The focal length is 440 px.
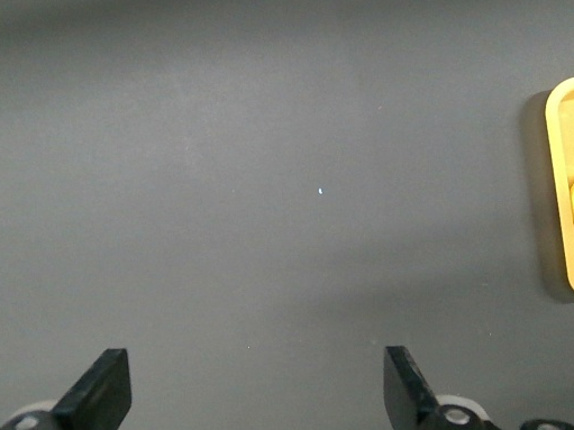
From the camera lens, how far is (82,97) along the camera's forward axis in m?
0.528

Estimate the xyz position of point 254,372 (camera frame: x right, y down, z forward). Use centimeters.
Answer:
(-4.2, 20.4, 56.4)

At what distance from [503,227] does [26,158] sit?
599 mm

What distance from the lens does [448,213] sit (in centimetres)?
53.6

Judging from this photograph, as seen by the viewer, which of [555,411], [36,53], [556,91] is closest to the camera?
[556,91]

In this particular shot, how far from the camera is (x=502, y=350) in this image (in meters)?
0.555

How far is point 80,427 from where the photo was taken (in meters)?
0.116

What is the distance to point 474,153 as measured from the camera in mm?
527

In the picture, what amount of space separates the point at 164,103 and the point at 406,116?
293 millimetres

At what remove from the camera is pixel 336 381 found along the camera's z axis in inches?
22.19

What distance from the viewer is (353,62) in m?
0.517

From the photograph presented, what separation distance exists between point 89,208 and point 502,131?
0.517 meters

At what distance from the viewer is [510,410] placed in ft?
1.849

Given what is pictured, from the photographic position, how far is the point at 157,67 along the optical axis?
0.522 metres

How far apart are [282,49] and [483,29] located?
9.41 inches

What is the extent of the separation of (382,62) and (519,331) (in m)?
0.379

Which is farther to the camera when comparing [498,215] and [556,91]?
[498,215]

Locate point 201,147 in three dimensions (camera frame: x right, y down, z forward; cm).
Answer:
(-10.5, -8.3, 53.3)

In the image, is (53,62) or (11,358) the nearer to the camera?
(53,62)

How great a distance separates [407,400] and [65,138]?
1.753 feet

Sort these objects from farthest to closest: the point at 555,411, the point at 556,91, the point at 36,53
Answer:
the point at 555,411 → the point at 36,53 → the point at 556,91

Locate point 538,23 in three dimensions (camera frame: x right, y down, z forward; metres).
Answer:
(0.297, -0.227, 0.508)
